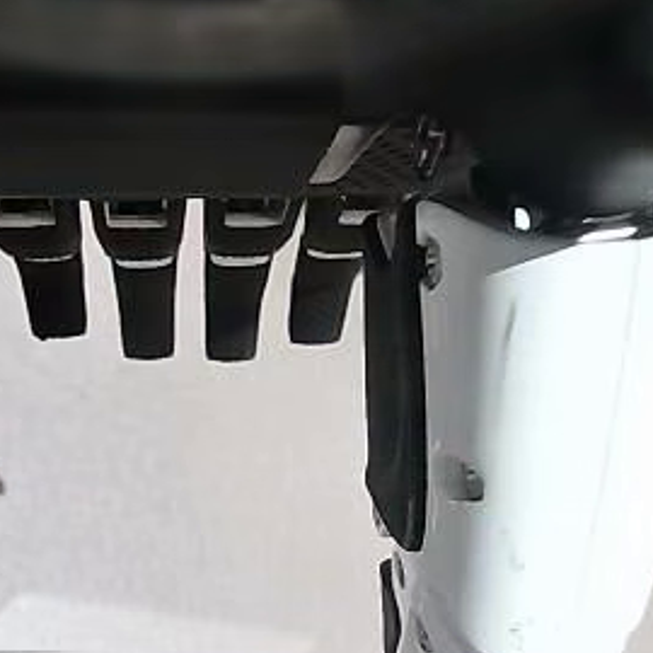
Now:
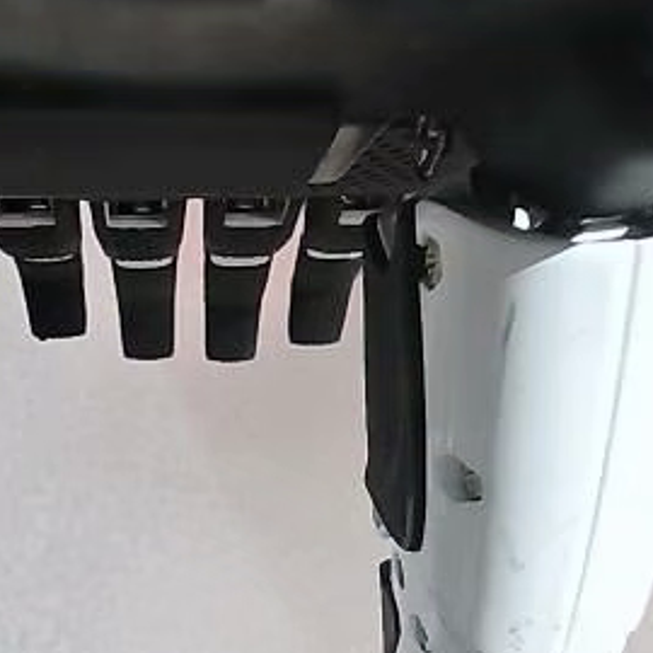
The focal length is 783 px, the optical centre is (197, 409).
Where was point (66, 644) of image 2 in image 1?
[155, 453]
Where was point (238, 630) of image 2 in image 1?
[320, 423]
